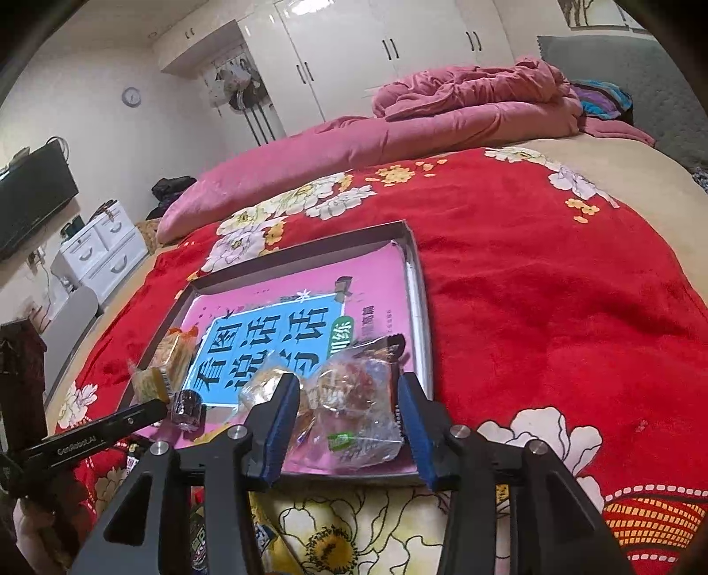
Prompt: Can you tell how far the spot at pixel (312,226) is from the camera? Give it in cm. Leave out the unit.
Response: 35.9

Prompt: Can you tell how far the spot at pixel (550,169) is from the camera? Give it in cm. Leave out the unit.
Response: 28.3

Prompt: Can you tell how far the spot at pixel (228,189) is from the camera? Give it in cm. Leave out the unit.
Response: 60.7

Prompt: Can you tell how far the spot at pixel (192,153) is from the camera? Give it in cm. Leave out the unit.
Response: 217.5

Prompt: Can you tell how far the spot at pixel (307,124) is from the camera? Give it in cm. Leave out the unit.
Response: 211.7

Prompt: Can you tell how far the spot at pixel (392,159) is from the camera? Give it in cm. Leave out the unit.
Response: 54.7

